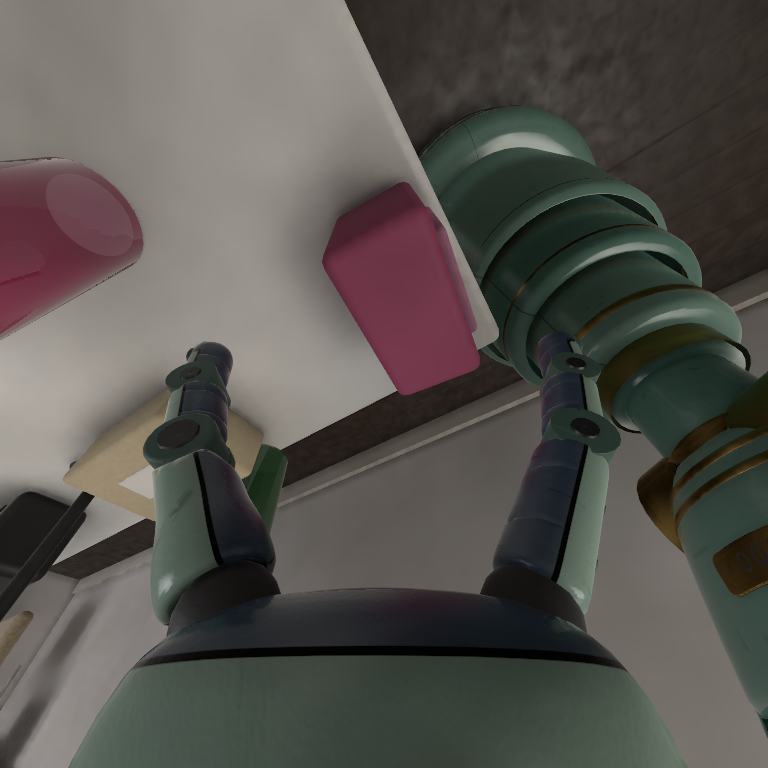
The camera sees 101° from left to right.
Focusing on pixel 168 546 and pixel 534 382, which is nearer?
pixel 168 546

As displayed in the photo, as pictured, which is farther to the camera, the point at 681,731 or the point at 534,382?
the point at 681,731

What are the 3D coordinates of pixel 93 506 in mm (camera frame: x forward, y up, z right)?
(384, -150, -356)

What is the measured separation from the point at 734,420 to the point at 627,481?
77.5cm

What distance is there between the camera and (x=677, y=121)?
29.49 inches

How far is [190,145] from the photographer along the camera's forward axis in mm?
168

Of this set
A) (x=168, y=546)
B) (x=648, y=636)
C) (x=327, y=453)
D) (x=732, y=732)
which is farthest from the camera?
(x=327, y=453)

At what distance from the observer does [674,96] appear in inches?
28.37

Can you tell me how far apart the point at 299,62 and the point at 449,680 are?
0.222m

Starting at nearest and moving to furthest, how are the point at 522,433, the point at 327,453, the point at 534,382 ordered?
the point at 534,382, the point at 522,433, the point at 327,453

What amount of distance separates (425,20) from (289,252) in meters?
0.794

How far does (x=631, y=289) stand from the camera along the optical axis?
0.316 m

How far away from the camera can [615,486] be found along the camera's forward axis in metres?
0.852

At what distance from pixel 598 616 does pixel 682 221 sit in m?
1.066

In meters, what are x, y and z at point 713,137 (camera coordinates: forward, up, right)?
(0.771, 0.606, 0.810)

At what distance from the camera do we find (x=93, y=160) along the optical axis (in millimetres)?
171

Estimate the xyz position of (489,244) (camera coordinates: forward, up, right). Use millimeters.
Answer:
(451, 201, 152)

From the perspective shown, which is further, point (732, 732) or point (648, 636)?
point (648, 636)

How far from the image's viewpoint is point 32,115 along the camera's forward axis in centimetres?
15.9

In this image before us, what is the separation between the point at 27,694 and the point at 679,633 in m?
3.095

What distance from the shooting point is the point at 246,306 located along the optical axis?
0.227 meters

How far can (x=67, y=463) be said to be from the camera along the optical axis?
331 mm

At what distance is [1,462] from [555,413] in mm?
513
